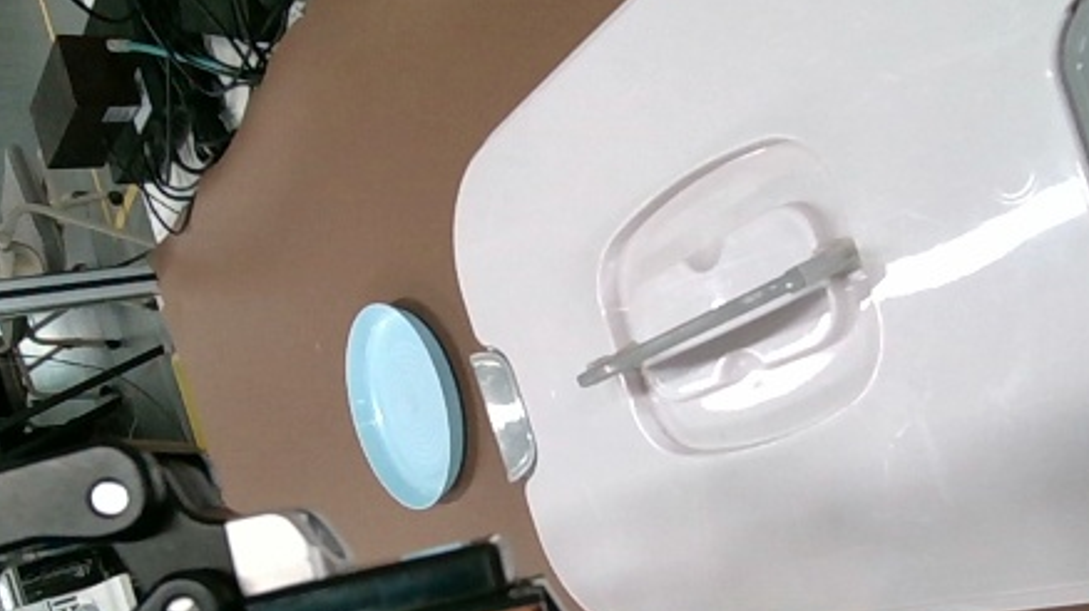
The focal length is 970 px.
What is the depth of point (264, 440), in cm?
118.0
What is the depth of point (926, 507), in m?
0.297
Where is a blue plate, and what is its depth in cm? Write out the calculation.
Pixel: (404, 391)
Opposite edges: (372, 305), (437, 501)
Apparent size = √((437 − 372)² + (501 − 305)²) = 206 px
Real size ≈ 18.1 cm
Depth = focal length × real size ÷ apparent size = 970 × 18.1 ÷ 206 = 85.2 cm
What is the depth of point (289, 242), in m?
0.987
